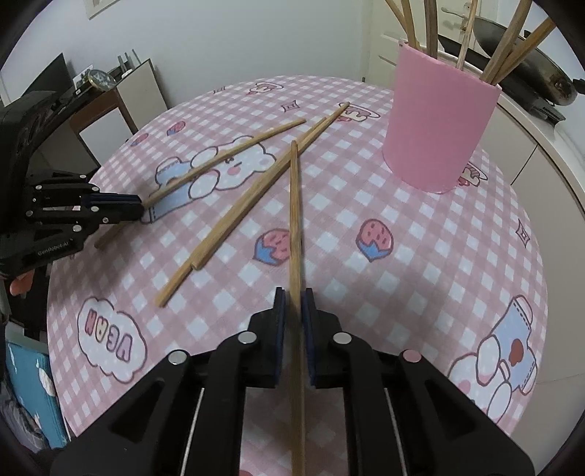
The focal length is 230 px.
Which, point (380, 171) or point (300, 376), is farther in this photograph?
point (380, 171)

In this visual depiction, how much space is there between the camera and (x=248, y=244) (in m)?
0.15

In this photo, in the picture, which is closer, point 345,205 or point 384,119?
point 345,205

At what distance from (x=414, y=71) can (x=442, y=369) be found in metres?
0.19

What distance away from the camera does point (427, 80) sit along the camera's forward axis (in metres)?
0.10

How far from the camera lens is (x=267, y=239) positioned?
5.99 inches

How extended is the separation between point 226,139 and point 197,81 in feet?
4.61

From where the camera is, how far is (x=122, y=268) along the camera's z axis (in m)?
0.15

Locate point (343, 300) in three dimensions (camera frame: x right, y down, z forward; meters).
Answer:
(0.030, 0.036, 0.128)

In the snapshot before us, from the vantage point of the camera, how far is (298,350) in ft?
0.36

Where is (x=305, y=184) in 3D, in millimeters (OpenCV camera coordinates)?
(11, -43, 175)

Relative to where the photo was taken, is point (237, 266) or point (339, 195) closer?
point (237, 266)

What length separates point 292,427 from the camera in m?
0.09

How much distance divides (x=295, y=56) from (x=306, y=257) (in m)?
1.57

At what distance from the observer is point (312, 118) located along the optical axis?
0.746 feet

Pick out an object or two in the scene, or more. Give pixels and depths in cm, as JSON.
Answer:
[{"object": "table", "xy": [402, 256], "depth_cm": 13.8}, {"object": "pink cup", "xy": [439, 132], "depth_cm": 11.9}]

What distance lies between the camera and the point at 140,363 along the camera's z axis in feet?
0.36

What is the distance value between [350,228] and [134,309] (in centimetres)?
16.7
